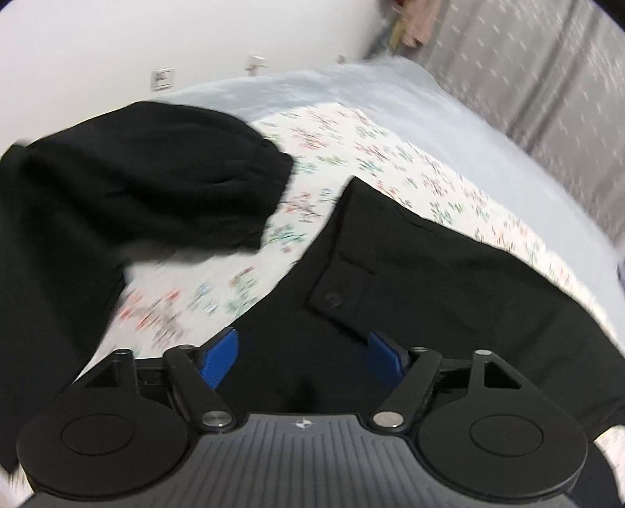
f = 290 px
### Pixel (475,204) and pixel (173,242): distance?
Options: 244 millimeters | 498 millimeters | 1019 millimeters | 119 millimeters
498 millimeters

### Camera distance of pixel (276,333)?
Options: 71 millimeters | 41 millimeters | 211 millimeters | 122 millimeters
211 millimeters

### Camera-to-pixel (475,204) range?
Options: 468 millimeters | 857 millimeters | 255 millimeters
468 millimeters

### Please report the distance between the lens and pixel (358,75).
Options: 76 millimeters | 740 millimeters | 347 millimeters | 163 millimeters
740 millimeters

